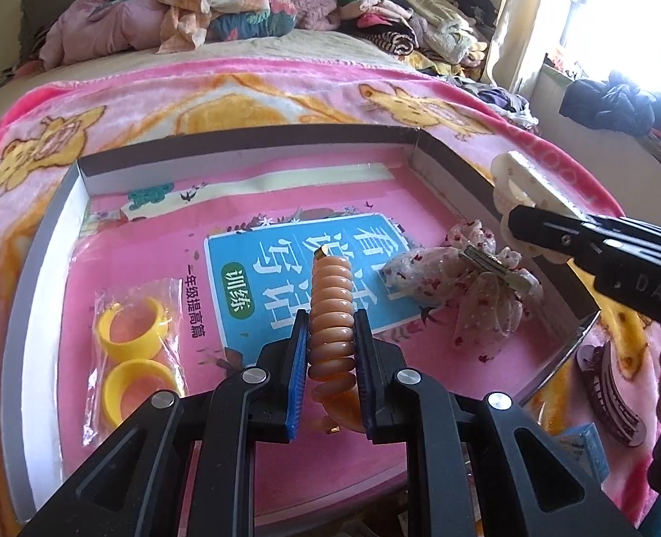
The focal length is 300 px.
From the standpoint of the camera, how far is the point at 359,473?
0.10 meters

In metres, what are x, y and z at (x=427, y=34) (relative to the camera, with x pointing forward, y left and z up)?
(1.153, -0.520, 1.222)

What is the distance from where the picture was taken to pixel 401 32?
44.21 inches

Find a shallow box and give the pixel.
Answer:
(47,250)

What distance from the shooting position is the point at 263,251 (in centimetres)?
16.5

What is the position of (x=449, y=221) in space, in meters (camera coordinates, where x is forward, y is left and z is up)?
(0.222, -0.094, 0.036)

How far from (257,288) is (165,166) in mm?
126

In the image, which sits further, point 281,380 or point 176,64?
point 176,64

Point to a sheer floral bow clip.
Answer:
(471, 279)

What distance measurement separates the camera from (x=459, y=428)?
67 millimetres

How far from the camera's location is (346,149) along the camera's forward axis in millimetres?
241

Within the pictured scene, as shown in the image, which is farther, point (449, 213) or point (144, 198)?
point (449, 213)

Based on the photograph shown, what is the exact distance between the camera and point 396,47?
114.5 cm

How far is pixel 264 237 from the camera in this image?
173 millimetres

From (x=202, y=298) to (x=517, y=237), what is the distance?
0.542 feet

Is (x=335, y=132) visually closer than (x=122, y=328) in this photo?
No

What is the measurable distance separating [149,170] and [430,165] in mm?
238

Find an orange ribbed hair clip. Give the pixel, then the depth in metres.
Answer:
[330,308], 0.112 metres

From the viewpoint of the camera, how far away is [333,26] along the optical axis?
117.0 centimetres

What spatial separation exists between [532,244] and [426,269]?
0.06 meters
